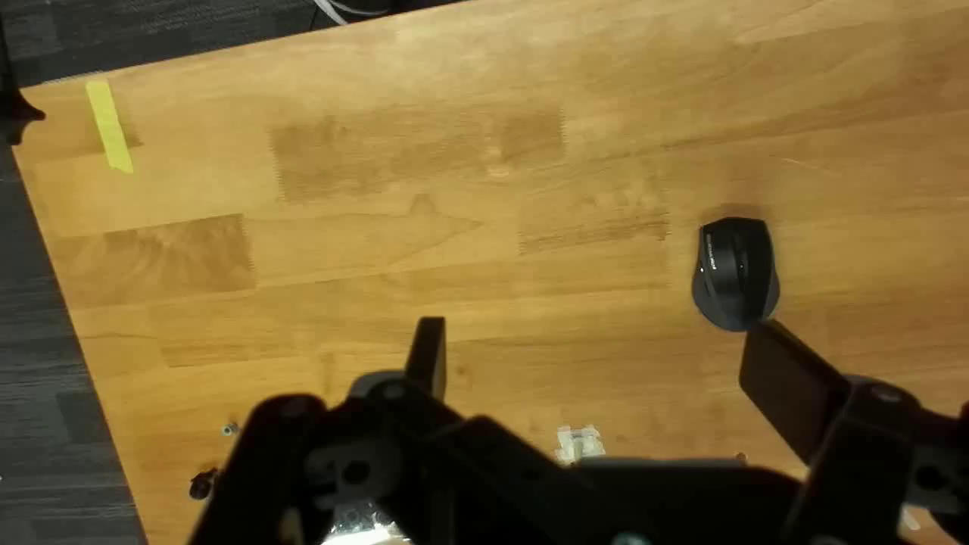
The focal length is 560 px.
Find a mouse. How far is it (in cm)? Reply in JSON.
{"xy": [734, 273], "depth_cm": 46.4}
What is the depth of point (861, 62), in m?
0.441
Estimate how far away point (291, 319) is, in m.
0.577
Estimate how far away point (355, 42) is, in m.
0.494
